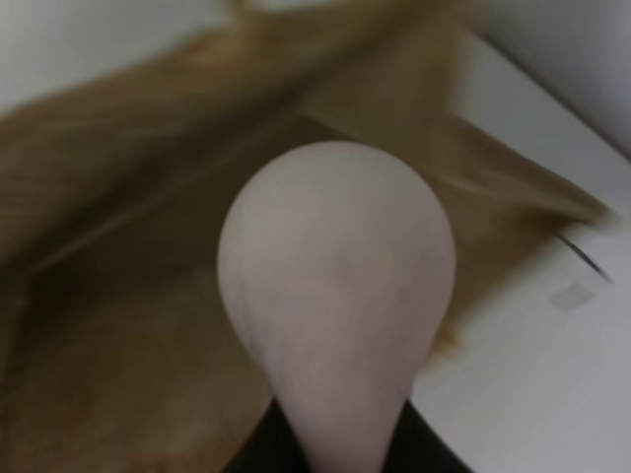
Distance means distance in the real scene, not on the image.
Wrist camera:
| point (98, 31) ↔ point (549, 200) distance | 41.6 cm |
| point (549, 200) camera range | 40.7 cm |
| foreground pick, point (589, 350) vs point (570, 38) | point (589, 350) |
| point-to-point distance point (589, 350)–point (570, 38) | 22.7 cm |
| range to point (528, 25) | 46.2 cm |
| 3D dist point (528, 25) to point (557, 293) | 20.7 cm |
